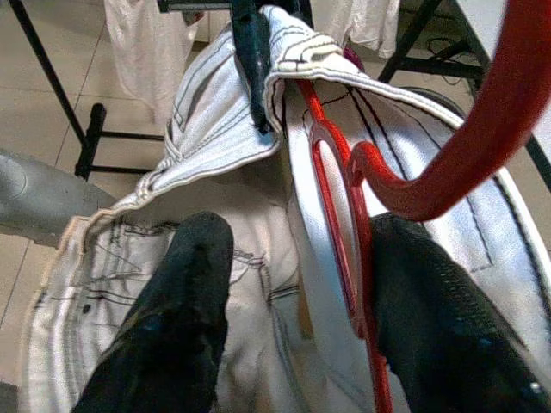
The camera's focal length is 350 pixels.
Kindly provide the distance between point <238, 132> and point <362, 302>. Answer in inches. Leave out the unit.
4.2
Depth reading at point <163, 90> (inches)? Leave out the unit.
31.7
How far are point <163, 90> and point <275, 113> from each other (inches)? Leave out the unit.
29.6
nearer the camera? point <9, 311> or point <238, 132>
point <238, 132>
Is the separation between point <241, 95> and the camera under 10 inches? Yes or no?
Yes
